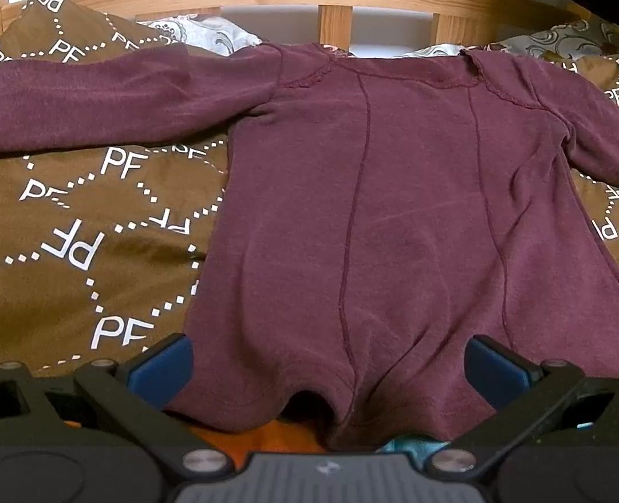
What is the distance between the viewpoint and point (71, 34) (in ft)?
1.12

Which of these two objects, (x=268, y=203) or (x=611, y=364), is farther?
(x=268, y=203)

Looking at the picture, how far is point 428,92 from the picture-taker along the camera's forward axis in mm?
446

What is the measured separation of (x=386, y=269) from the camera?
0.926 ft

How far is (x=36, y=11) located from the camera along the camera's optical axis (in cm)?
31.9

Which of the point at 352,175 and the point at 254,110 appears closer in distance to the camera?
the point at 352,175

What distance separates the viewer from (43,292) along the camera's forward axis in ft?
0.71

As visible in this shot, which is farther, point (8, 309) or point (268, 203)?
point (268, 203)

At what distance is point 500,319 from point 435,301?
0.151 ft

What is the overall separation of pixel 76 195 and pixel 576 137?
19.42 inches

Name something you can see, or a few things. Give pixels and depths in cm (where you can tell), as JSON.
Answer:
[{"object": "rumpled hem", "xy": [342, 402]}, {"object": "brown PF-patterned duvet", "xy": [28, 250], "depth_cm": 22.2}]

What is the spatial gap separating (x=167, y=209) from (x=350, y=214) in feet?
0.45

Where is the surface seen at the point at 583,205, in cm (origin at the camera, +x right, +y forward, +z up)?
(27.1, 35.6, 4.4)

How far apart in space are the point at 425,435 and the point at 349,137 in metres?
0.27

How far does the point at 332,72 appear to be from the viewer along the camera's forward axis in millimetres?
474

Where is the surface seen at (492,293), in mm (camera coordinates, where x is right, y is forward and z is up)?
(125, 271, -30)

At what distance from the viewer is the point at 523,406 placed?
2.88 inches

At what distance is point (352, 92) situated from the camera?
0.44 m
